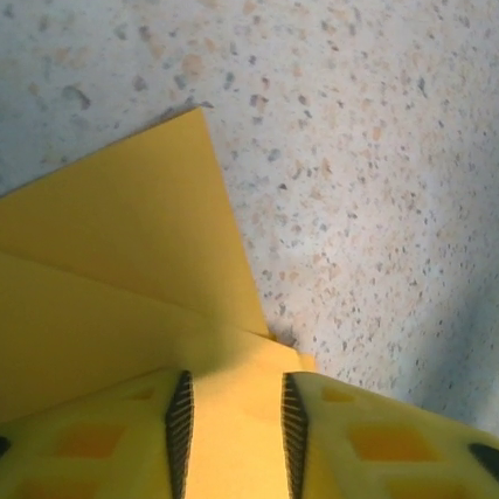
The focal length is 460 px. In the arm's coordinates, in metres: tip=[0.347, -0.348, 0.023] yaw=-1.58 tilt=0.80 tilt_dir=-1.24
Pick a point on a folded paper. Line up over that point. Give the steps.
Folded paper: pixel (91, 296)
Spot straight below the gripper: (206, 372)
Offset right in the image ≈ -0.025 m
Offset up in the image ≈ 0.025 m
Image right, in the arm's axes = (cos(yaw), sin(yaw)) = (cos(-1.58), sin(-1.58)) = (-0.009, -1.000)
Image up, in the arm's axes = (-sin(yaw), cos(yaw)) = (1.000, -0.009)
Move = offset right · image right + offset up · image up = -0.025 · (-0.009, -1.000) + 0.025 · (1.000, -0.009) = (0.025, 0.025) m
Target = tip + move = (0.347, -0.348) + (0.025, 0.025) = (0.372, -0.323) m
Distance to move = √(0.025² + 0.025²) = 0.035 m
Lined up already (within 0.02 m)? 0.035 ≥ 0.02, so no
